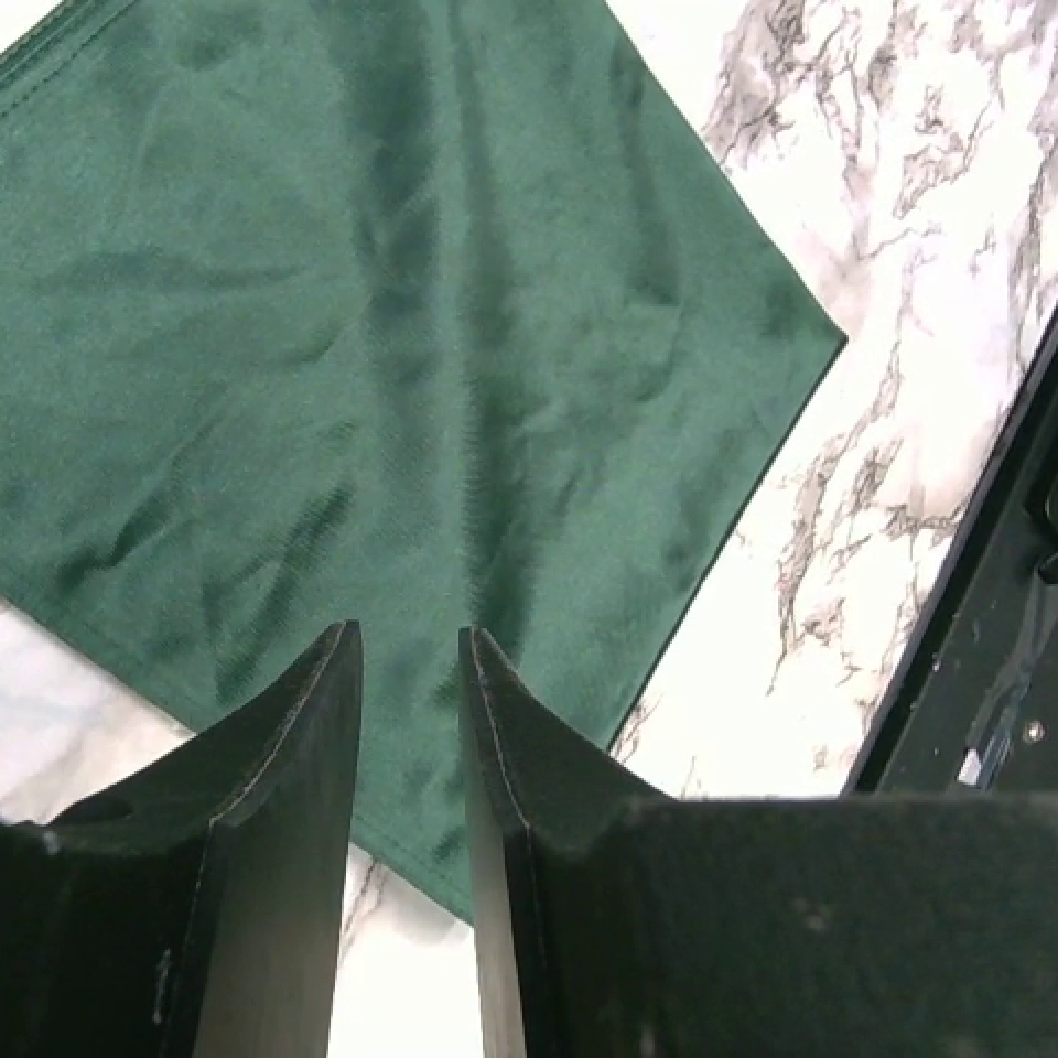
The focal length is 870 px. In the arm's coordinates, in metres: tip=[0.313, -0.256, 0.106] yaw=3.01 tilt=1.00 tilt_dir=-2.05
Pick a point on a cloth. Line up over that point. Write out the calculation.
Cloth: at (250, 325)
Spot straight below the gripper: (260, 623)
Offset right in the picture: about -0.004 m
Offset up in the picture: about 0.078 m
Picture right, in the arm's axes = (cos(yaw), sin(yaw)) = (cos(3.01), sin(3.01)) = (-0.991, 0.131)
Picture up, in the arm's axes = (-sin(yaw), cos(yaw)) = (-0.131, -0.991)
Move = offset right * picture right + offset up * picture up = -0.004 * (-0.991, 0.131) + 0.078 * (-0.131, -0.991) = (-0.006, -0.078) m
Goal = tip + move = (0.313, -0.256) + (-0.006, -0.078) = (0.307, -0.334) m
Distance to move = sqrt((-0.006)^2 + (-0.078)^2) = 0.078 m
Lined up before moving (within 0.02 m)? 0.078 >= 0.02, so no
